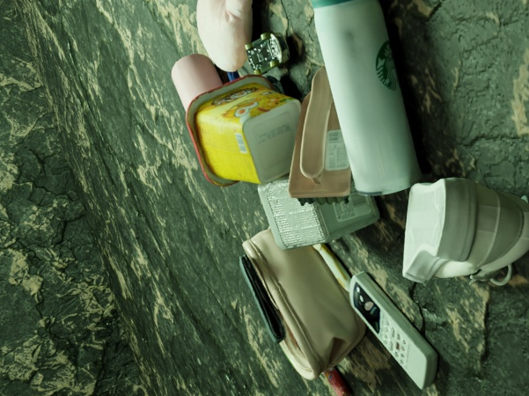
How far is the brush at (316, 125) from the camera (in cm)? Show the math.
Edge pixels: (321, 68), (321, 197)
True size parallel to the image plane: about 13.4 cm
Size in the image = 197 - 68 = 129 px
Focal length: about 810 px
Distance = focal length * true size / size in the image = 810 * 13.4 / 129 = 84.1 cm
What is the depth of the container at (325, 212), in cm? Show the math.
Edge pixels: (266, 217), (374, 199)
True size parallel to the image plane: about 12.5 cm
Size in the image = sqrt((374 - 266)^2 + (217 - 199)^2) = 109 px
Distance = focal length * true size / size in the image = 810 * 12.5 / 109 = 92.9 cm
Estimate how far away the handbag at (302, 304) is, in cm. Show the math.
Edge pixels: (255, 234), (338, 364)
True size parallel to the image plane: about 21.2 cm
Size in the image = sqrt((338 - 255)^2 + (364 - 234)^2) = 154 px
Distance = focal length * true size / size in the image = 810 * 21.2 / 154 = 111.5 cm
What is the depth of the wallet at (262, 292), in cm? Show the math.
Edge pixels: (243, 255), (282, 340)
True size parallel to the image plane: about 12.4 cm
Size in the image = sqrt((282 - 243)^2 + (340 - 255)^2) = 94 px
Distance = focal length * true size / size in the image = 810 * 12.4 / 94 = 106.9 cm
